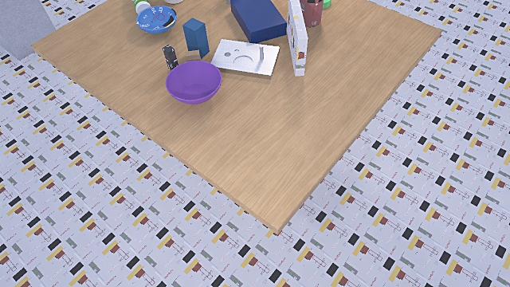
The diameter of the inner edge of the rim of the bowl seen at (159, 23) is 109 mm.
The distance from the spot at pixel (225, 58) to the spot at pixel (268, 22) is 167 mm.
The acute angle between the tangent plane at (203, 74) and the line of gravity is 38 degrees.
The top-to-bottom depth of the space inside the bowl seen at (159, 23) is 29 mm.
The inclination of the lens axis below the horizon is 54 degrees.
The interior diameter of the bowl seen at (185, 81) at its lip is 132 mm.
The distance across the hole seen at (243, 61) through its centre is 52 mm.
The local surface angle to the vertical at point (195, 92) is 90 degrees.
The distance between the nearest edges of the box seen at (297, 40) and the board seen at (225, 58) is 30 mm.
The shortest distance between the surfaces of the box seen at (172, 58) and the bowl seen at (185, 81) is 41 mm.
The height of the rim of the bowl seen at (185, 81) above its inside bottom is 48 mm.
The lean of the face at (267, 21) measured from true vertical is 90 degrees.
